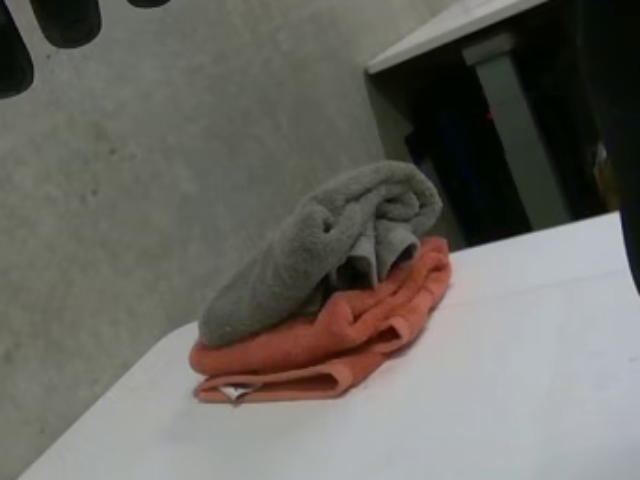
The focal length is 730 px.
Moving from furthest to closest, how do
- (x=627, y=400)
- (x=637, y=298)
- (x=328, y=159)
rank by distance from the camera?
(x=328, y=159) → (x=637, y=298) → (x=627, y=400)

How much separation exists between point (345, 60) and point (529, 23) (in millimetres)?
431

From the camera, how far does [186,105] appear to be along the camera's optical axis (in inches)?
44.71

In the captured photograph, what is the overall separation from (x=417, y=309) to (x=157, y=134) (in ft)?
1.903

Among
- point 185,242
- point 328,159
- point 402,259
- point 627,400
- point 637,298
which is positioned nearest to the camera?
point 627,400

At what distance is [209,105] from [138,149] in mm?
209

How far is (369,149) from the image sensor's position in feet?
5.516

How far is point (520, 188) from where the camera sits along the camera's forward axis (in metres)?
1.824

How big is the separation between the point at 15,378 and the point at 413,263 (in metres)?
0.438

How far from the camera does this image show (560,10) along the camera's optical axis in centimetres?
171.6

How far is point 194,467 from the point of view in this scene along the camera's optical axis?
58.3cm

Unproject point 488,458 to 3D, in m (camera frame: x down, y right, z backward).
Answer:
(0.132, 0.101, -0.441)

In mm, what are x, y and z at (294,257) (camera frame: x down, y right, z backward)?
(15, -21, -591)

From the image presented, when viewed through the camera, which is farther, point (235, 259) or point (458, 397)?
point (235, 259)

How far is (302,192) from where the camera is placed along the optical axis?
1377 millimetres

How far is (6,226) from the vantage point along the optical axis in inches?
31.43

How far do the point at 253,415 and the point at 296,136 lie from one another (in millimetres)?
857

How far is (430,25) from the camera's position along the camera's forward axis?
2138 millimetres

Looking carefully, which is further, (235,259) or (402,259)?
(235,259)

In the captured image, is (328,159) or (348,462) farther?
(328,159)

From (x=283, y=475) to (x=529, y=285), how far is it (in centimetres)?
26.8

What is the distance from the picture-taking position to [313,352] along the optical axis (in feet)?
1.960

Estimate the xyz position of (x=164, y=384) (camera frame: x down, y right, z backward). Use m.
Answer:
(0.159, -0.171, -0.792)
